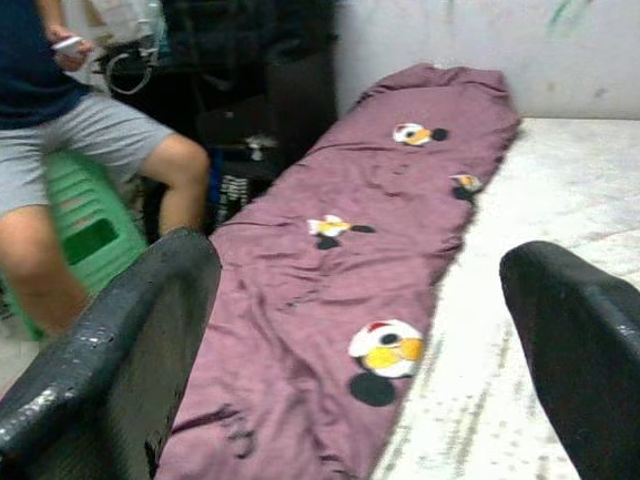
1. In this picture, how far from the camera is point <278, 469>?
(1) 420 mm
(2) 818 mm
1
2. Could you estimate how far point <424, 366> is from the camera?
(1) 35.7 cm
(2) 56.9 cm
2
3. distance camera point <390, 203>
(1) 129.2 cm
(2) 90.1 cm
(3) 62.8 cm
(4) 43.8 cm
2
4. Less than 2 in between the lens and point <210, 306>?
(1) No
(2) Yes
1
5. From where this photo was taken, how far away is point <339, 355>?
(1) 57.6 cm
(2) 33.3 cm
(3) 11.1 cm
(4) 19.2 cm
1
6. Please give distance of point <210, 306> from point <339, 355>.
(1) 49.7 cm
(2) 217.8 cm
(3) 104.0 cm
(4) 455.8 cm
1
